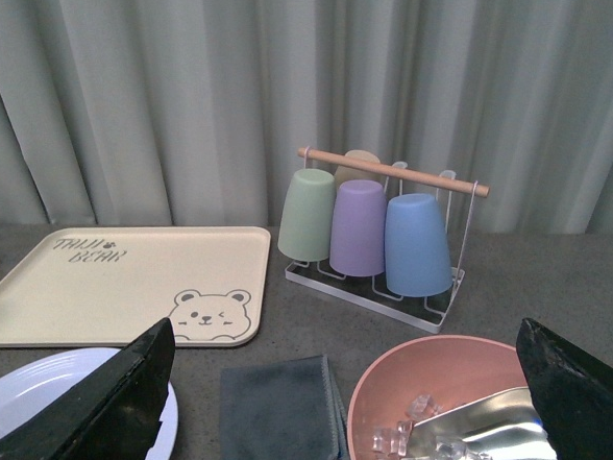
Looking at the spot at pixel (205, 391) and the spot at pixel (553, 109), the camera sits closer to the spot at pixel (205, 391).
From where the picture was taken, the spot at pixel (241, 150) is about 68.4 centimetres away.
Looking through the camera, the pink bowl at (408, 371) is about 37.1 centimetres away.
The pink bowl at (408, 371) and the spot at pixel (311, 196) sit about 24.0 centimetres from each other.
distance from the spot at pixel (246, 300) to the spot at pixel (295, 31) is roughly 39.1 centimetres
